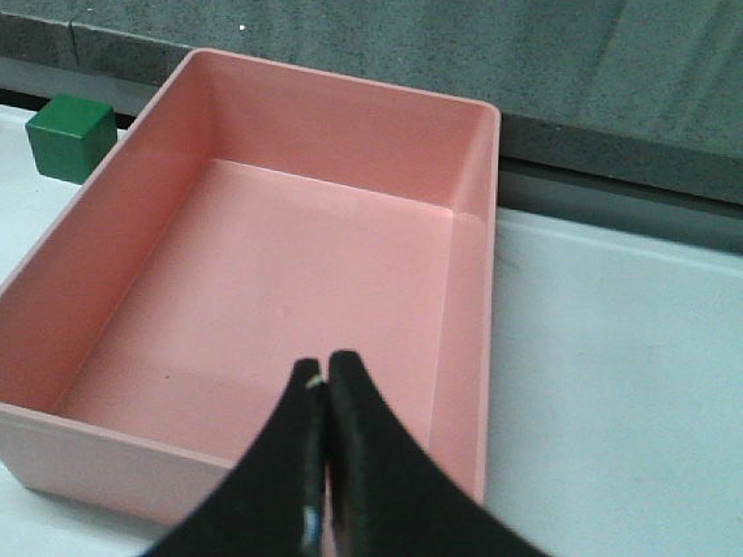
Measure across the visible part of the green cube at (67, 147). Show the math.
Actual size ≈ 6.8 cm
Edge pixels: (60, 179), (78, 98)
Size in the image = √((78 − 60)² + (179 − 98)²) = 83 px
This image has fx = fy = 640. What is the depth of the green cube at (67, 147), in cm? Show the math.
Depth = focal length × actual size ÷ size in the image = 640 × 6.8 ÷ 83 = 52.4 cm
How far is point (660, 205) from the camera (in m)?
0.529
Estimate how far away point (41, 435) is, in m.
0.283
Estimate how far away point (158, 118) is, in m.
0.445
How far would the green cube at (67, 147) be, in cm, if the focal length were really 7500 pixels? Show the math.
Depth = focal length × actual size ÷ size in the image = 7500 × 6.8 ÷ 83 = 614.5 cm
